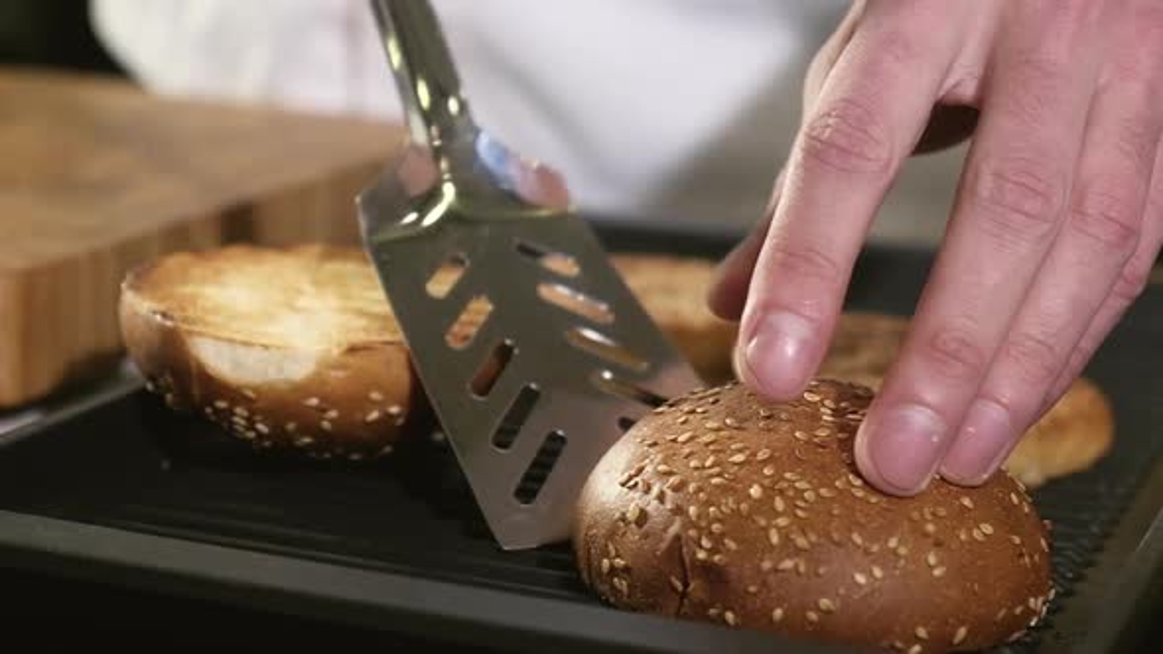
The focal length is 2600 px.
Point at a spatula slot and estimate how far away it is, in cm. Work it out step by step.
Position in the image: (606, 349)
Edges: (566, 331), (649, 367)
Apparent size = √((649 - 566)² + (367 - 331)²) = 90 px
True size ≈ 2.5 cm
Distance from the camera = focal length · true size / apparent size = 2600 · 2.5 / 90 = 72.2 cm
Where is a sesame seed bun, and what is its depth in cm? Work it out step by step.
Position in the image: (273, 345)
Edges: (123, 290), (414, 396)
Apparent size = √((414 - 123)² + (396 - 290)²) = 310 px
True size ≈ 8.7 cm
Distance from the camera = focal length · true size / apparent size = 2600 · 8.7 / 310 = 73.0 cm
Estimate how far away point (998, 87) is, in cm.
62.9
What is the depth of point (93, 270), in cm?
83.6
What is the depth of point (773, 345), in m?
0.607
